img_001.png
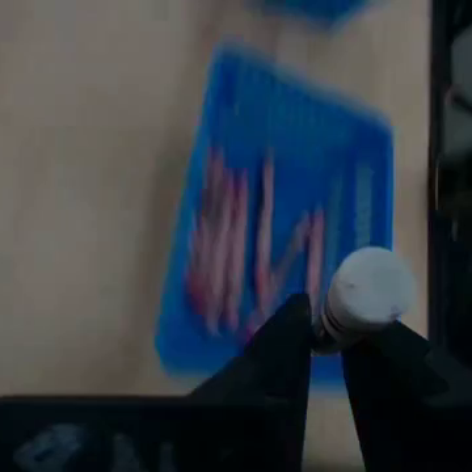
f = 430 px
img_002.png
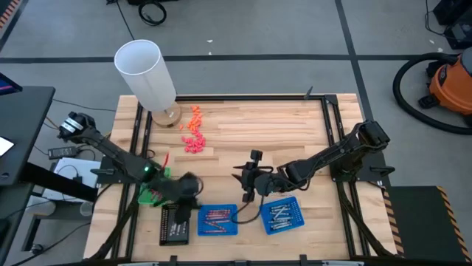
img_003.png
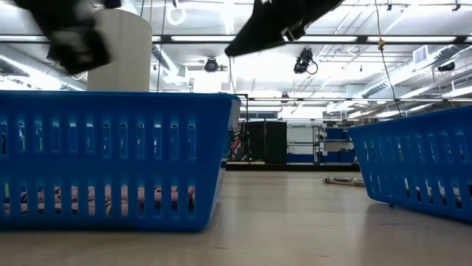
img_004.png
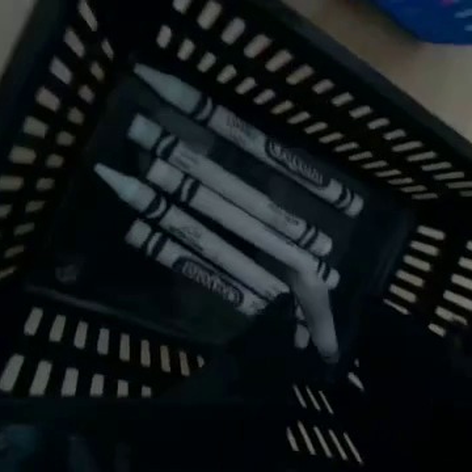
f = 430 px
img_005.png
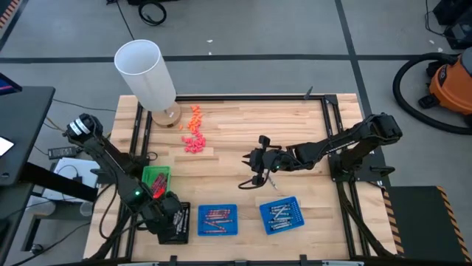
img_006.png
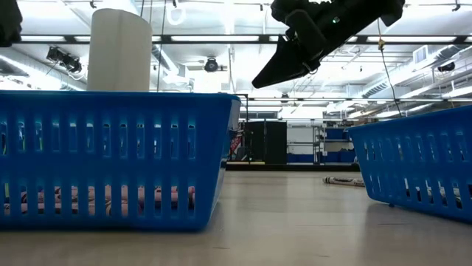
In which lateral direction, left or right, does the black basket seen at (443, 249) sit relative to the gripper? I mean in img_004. Right.
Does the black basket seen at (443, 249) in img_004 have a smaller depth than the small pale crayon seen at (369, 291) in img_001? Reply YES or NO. NO.
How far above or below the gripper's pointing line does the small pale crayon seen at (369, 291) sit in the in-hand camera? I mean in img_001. Up 2.2 centimetres.
